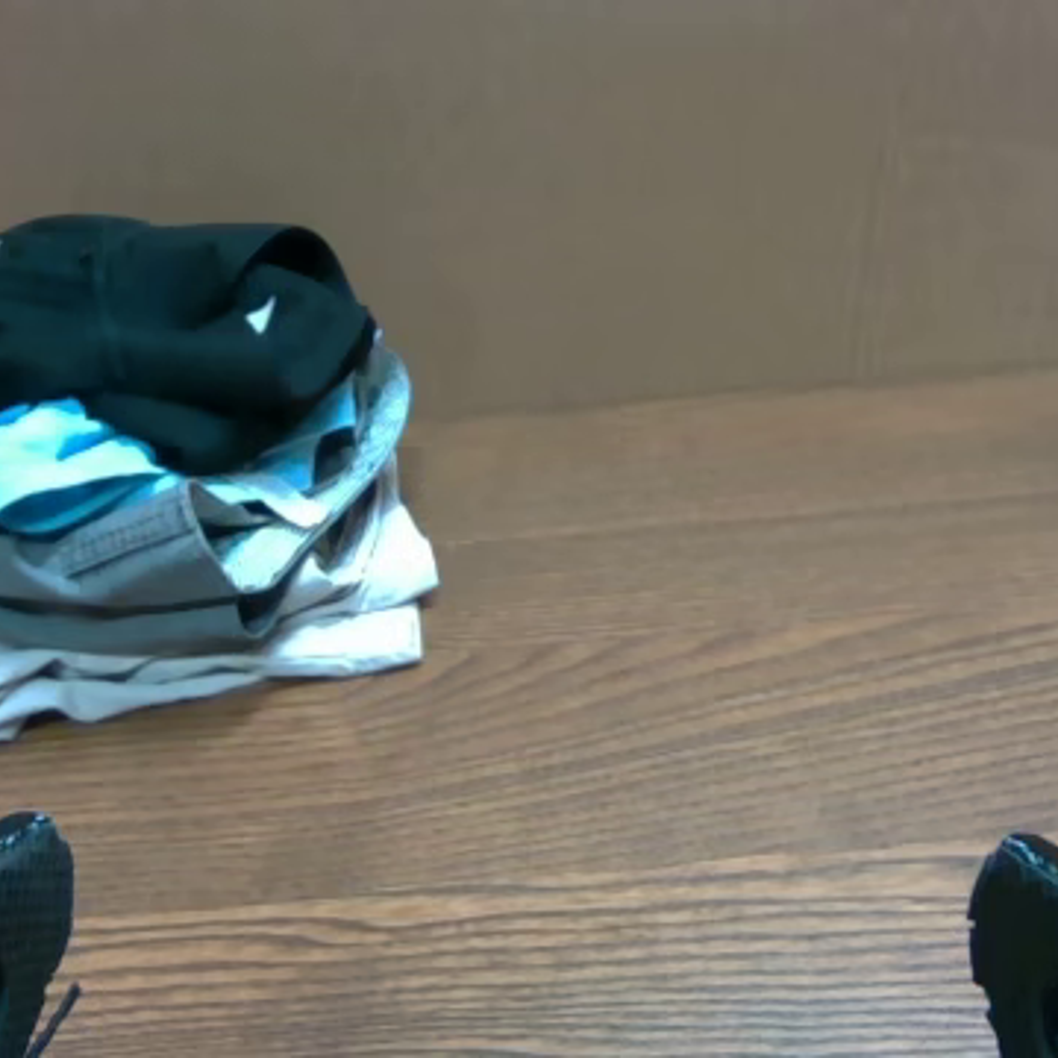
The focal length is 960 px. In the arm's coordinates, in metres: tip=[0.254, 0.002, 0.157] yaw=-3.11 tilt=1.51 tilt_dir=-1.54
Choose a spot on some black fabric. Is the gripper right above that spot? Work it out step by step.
Black fabric: pixel (86, 307)
Spot straight below the gripper: below the picture
Error right in the picture ≈ -0.191 m
Error up in the picture ≈ 0.336 m
Picture right, in the arm's axes = (cos(yaw), sin(yaw)) = (cos(-3.11), sin(-3.11)) = (-1.000, -0.032)
Picture up, in the arm's axes = (-sin(yaw), cos(yaw)) = (0.032, -1.000)
Move = error right * picture right + error up * picture up = -0.191 * (-1.000, -0.032) + 0.336 * (0.032, -1.000) = (0.202, -0.330) m
Target = tip + move = (0.254, 0.002) + (0.202, -0.330) = (0.456, -0.328) m
Distance to move = sqrt(0.202^2 + (-0.330)^2) = 0.387 m
Lined up (within 0.02 m)? 0.387 >= 0.02, so no
